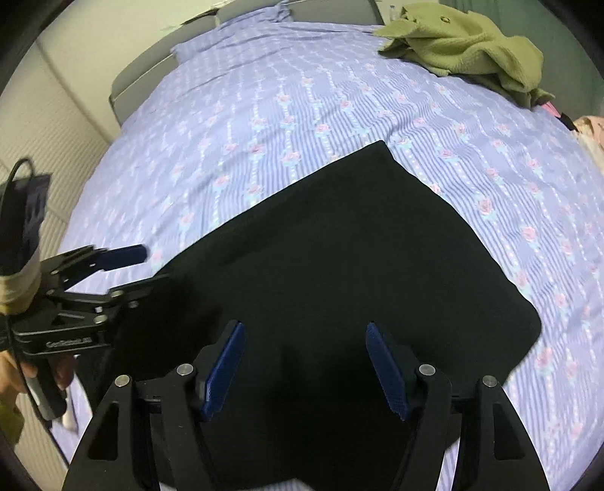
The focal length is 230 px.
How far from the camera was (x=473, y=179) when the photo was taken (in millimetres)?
204

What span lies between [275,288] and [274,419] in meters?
0.108

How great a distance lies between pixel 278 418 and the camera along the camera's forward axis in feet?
0.476

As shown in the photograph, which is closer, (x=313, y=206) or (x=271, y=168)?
(x=313, y=206)

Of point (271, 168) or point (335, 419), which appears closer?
point (335, 419)

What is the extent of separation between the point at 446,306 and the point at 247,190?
244mm

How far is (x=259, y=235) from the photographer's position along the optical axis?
0.732ft

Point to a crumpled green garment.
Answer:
(472, 49)

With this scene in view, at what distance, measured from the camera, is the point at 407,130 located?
0.838ft

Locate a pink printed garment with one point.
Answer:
(593, 128)

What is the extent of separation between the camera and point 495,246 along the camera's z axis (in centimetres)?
17.0

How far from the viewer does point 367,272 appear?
182 mm

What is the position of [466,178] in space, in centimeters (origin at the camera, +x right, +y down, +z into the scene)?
(18.3, -9.3, 20.7)

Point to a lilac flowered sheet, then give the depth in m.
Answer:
[302, 94], 0.349 m

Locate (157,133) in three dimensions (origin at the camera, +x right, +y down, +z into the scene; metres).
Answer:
(-0.423, -0.361, 0.496)

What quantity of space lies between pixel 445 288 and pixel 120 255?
276 mm

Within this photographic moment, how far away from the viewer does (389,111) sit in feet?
0.924

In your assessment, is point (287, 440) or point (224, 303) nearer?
point (287, 440)

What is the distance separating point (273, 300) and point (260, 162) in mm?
192

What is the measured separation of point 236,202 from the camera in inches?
10.39
